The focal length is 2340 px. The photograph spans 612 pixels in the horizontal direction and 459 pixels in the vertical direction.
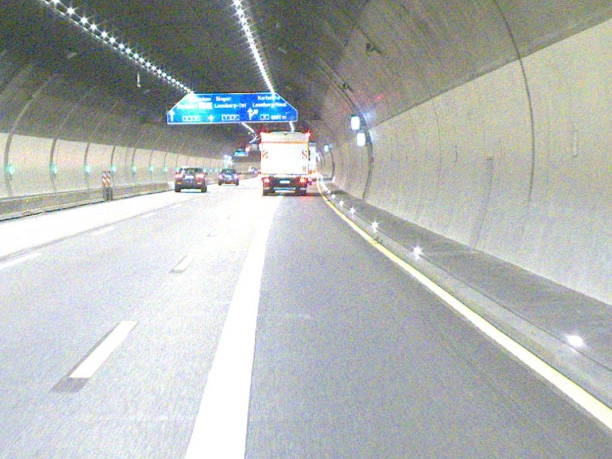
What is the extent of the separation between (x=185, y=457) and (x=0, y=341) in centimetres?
778

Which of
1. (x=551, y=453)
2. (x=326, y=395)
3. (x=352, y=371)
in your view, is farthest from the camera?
(x=352, y=371)

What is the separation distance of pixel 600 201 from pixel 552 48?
4.29 metres

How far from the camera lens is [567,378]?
17.1 m

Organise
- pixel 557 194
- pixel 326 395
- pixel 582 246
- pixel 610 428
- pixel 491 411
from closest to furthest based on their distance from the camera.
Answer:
1. pixel 610 428
2. pixel 491 411
3. pixel 326 395
4. pixel 582 246
5. pixel 557 194

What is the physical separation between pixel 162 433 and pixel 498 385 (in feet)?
12.1

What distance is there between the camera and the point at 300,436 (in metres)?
13.3

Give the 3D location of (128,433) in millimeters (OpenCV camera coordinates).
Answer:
(-1011, 1152, 13333)

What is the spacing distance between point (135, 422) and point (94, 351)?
17.1ft

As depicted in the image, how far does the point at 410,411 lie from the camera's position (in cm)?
1471

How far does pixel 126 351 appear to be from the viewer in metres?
19.2

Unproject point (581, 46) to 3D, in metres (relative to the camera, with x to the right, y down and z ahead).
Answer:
(3.43, -2.26, 29.12)

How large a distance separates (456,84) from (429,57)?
4959 millimetres

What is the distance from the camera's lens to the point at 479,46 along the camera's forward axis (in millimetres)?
42002

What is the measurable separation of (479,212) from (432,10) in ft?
14.2

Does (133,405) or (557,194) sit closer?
(133,405)

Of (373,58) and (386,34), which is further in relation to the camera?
(373,58)

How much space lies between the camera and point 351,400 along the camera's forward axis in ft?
49.9

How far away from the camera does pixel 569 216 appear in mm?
31157

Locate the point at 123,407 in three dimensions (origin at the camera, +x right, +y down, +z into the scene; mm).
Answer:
(-1146, 1112, 14719)

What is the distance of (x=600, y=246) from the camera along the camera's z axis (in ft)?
89.3

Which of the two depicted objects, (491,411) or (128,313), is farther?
(128,313)

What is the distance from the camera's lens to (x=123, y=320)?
23016mm
